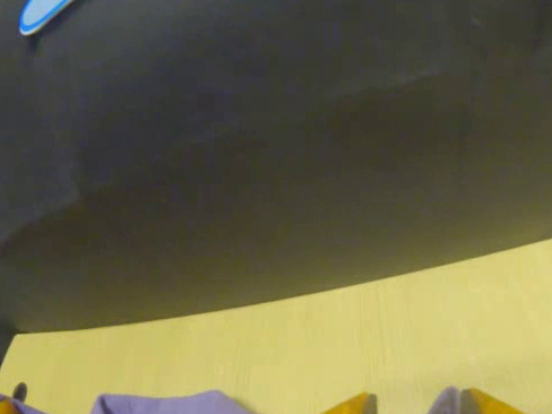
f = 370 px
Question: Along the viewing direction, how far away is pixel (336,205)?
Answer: It's roughly 10.0 inches from the lens.

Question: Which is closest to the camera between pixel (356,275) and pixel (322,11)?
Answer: Closer: pixel (322,11)

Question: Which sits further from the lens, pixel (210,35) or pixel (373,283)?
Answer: The more distant is pixel (373,283).

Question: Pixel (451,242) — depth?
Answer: Somewhere near 10.2 inches.

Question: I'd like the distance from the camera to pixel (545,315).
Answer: Pixel (545,315) sits about 7.3 inches away.

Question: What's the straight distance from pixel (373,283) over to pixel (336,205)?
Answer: Roughly 3.8 inches.

